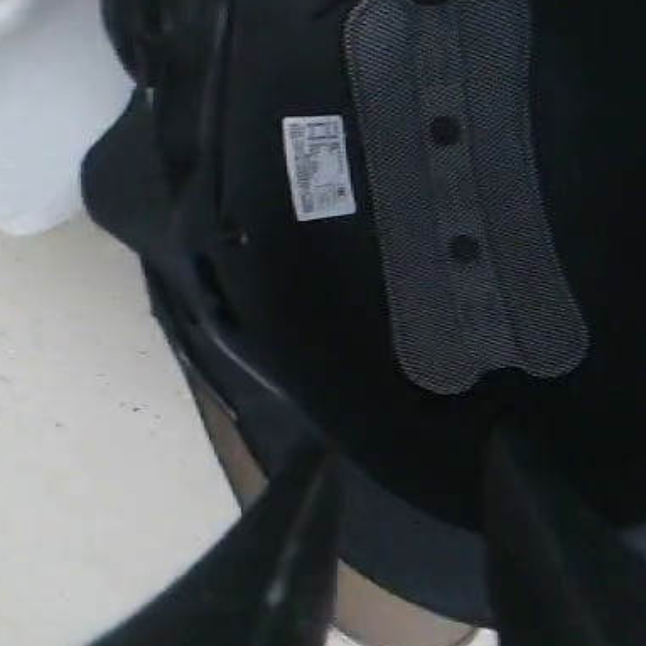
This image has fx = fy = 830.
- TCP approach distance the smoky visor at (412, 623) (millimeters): 119
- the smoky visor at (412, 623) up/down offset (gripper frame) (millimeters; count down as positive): 136
